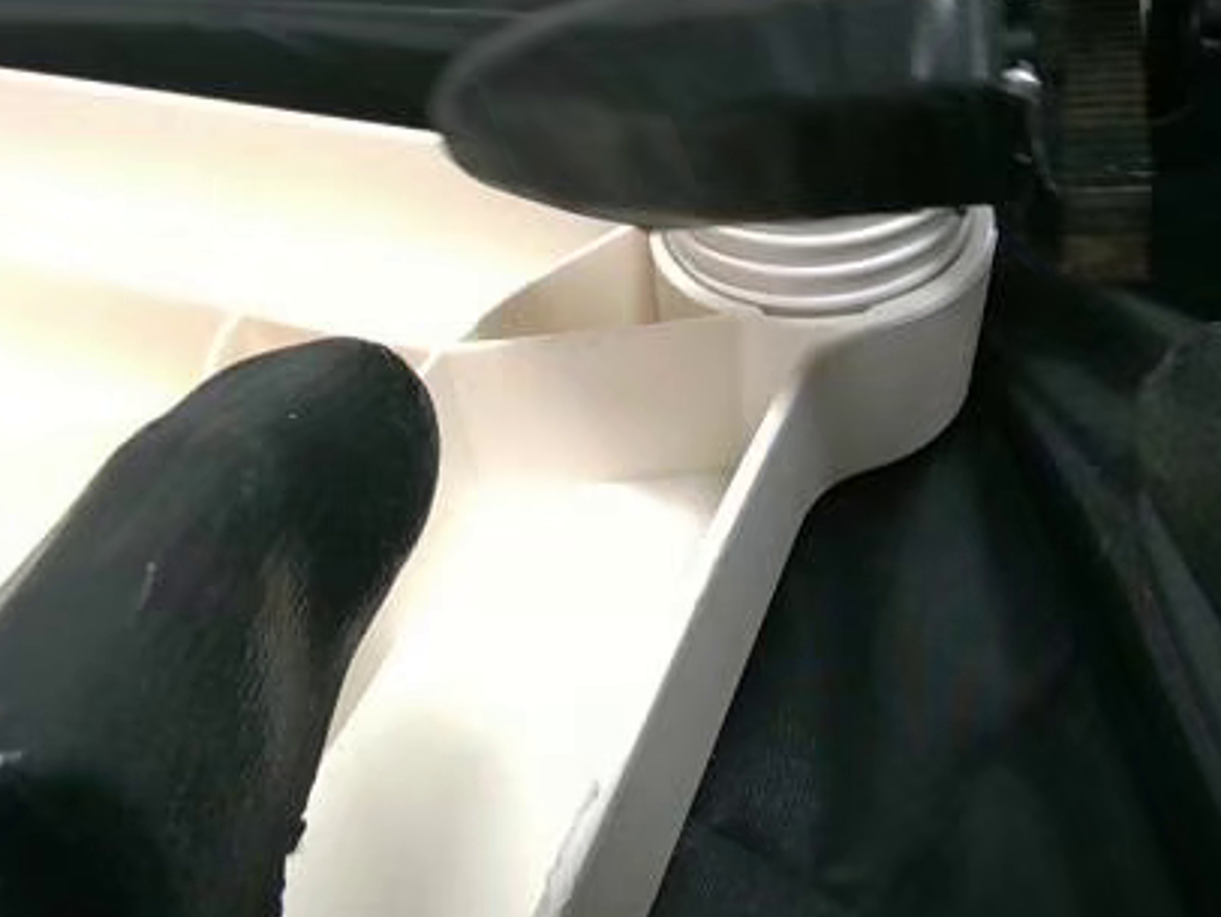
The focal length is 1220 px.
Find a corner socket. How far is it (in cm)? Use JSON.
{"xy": [837, 305], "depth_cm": 17.8}
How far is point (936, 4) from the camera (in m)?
0.127
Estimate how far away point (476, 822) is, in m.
0.157
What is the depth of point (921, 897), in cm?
15.1
